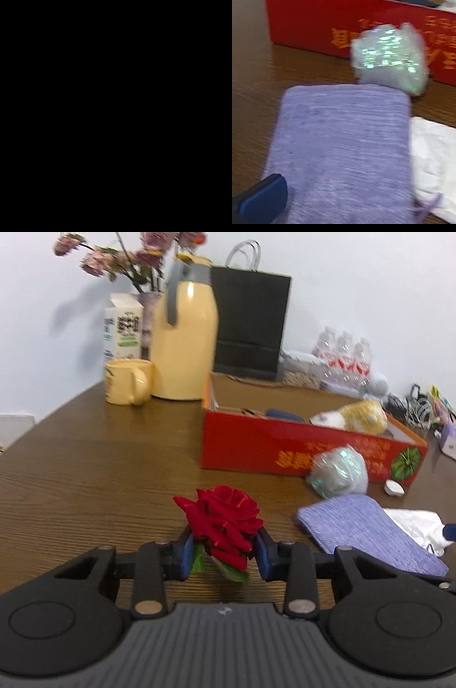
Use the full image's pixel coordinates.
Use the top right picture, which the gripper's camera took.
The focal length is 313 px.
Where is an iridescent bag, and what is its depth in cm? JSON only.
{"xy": [389, 59], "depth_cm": 23.0}
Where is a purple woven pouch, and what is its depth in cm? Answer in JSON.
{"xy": [343, 161], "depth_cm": 17.5}
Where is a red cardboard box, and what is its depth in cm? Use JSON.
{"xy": [430, 48], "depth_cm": 27.0}
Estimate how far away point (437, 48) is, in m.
0.27
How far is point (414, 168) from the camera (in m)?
0.18
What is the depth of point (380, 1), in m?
0.26
